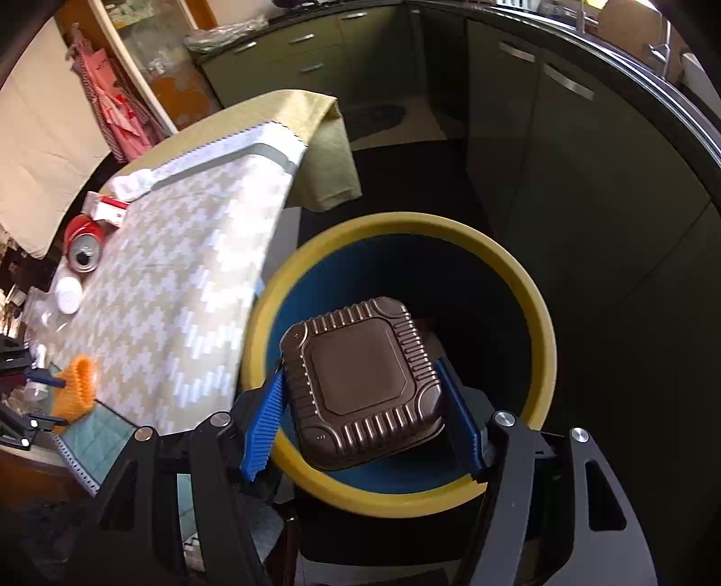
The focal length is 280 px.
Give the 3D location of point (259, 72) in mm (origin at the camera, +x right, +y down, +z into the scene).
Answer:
(-620, -1407, 1228)

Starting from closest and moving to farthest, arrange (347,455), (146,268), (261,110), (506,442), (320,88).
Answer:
1. (506,442)
2. (347,455)
3. (146,268)
4. (261,110)
5. (320,88)

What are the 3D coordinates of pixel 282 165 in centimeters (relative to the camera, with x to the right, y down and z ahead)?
(-7.9, -13.8, 25.9)

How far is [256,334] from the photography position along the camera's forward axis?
0.192 meters

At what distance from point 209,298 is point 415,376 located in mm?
160

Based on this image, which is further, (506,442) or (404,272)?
(404,272)

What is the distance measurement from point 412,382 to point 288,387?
0.048m

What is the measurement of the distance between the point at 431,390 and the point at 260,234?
185 millimetres

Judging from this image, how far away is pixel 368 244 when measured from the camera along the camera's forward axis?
0.249 metres

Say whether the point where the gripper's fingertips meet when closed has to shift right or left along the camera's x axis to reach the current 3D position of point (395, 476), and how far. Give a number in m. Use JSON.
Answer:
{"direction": "right", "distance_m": 0.025}

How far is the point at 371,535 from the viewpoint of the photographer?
0.553 m

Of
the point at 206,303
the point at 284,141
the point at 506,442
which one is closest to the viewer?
the point at 506,442

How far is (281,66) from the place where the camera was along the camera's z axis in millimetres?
1220

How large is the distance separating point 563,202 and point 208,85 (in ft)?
6.559

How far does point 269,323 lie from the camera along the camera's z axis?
20.2 centimetres

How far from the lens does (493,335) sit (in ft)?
0.721

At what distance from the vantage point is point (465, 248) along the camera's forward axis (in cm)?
22.4

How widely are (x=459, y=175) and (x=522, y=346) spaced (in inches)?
44.00

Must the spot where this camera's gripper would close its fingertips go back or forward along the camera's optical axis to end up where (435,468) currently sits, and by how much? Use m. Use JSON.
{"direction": "forward", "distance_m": 0.042}

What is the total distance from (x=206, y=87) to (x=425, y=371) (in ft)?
6.655

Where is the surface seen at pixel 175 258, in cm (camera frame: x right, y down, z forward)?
(-17.1, -3.7, 21.7)

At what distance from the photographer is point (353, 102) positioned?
1.523m

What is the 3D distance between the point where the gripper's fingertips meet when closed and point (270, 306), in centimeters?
10.9

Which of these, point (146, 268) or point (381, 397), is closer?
point (381, 397)

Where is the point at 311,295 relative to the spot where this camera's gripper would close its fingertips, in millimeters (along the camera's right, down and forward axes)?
(-43, -38, 116)

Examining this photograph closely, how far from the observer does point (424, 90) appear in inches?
50.71

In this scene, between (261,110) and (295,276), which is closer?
(295,276)
